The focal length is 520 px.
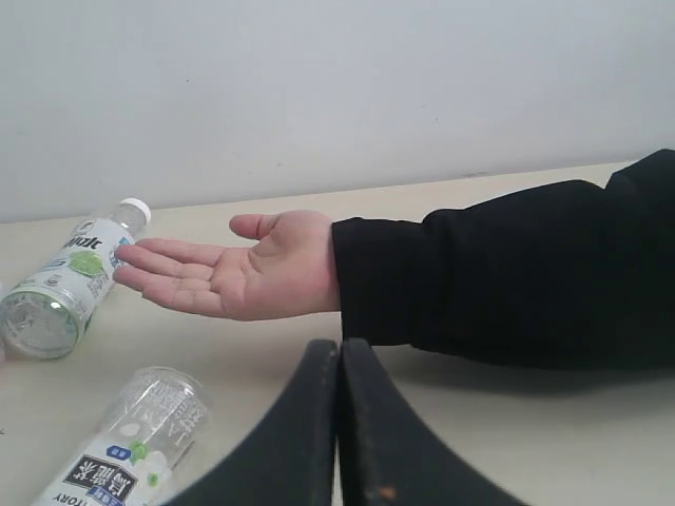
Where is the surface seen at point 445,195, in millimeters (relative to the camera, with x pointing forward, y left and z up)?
(623, -131, 44)

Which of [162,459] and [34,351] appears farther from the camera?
[34,351]

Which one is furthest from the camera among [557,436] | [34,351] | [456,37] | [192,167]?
[192,167]

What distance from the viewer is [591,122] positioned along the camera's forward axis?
64.3 centimetres

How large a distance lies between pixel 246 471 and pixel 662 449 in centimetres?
32.6

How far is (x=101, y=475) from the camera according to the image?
265 millimetres

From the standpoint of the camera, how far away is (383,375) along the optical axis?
9.8 centimetres

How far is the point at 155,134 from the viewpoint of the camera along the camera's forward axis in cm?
65.5

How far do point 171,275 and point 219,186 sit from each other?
1.211ft

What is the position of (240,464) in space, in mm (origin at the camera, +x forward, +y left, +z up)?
(69, 13, -31)

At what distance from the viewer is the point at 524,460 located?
12.19 inches

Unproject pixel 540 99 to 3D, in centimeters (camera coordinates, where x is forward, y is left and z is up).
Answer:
(62.7, -24.5, 15.9)

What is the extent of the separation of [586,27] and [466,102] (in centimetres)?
14.8

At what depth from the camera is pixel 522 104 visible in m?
0.63

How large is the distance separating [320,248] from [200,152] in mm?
411

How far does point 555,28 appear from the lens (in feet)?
1.92

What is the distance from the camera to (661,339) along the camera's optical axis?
281mm

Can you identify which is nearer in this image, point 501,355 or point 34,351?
point 501,355

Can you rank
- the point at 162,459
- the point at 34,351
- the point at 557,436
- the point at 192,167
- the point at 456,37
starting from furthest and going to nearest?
the point at 192,167 → the point at 456,37 → the point at 34,351 → the point at 557,436 → the point at 162,459

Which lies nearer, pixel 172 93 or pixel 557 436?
pixel 557 436

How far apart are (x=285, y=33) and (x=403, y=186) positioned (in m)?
0.23

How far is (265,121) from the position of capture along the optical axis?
644 millimetres

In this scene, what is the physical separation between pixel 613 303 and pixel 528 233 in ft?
0.18
